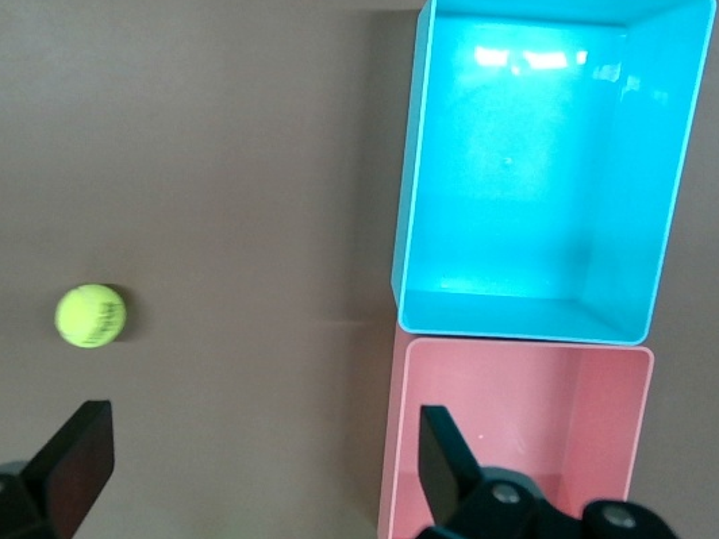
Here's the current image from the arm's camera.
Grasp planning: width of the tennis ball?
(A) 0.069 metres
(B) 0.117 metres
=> (A)
